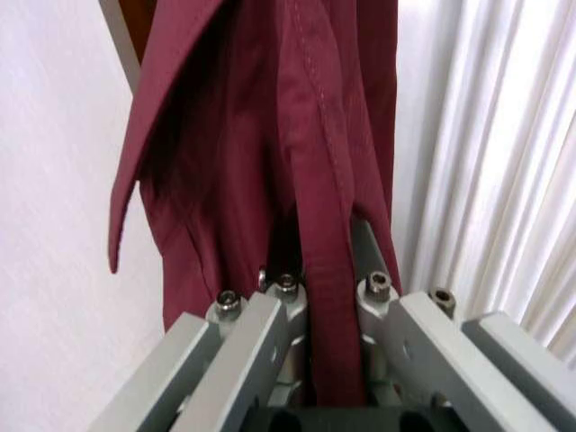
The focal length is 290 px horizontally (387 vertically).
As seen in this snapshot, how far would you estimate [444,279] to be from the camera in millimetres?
466

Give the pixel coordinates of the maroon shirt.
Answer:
[270,134]

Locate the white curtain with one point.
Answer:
(486, 181)
